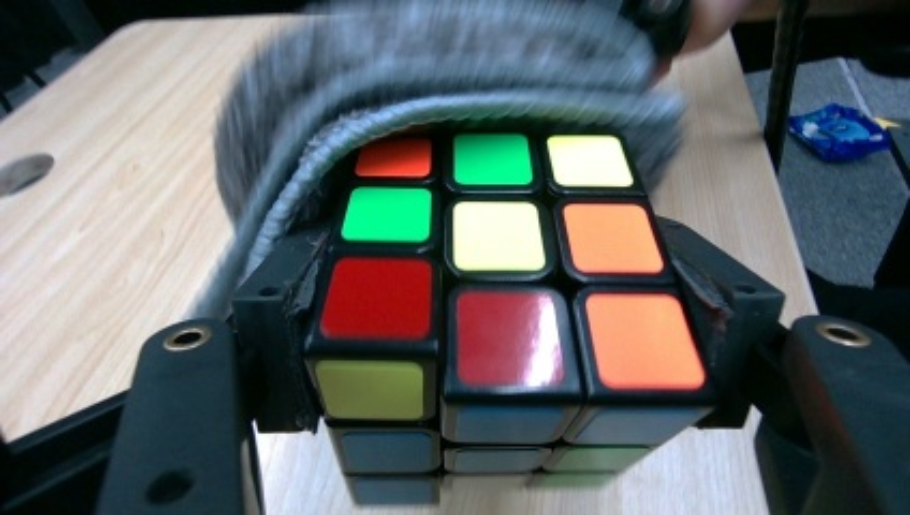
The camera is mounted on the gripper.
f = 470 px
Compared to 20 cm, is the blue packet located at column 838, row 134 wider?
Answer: No.
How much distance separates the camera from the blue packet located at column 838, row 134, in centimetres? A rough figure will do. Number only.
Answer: 116
